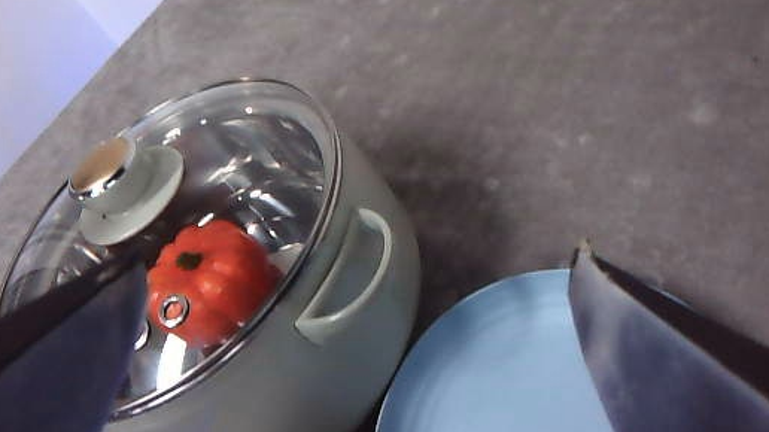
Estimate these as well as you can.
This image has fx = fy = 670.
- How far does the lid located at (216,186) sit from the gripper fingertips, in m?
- about 0.376 metres
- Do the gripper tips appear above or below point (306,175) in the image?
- below
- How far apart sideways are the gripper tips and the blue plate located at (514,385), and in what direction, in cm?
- right by 1.9 centimetres
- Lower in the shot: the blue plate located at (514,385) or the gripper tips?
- the blue plate located at (514,385)
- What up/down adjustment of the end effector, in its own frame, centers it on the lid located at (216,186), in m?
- down by 0.142 metres
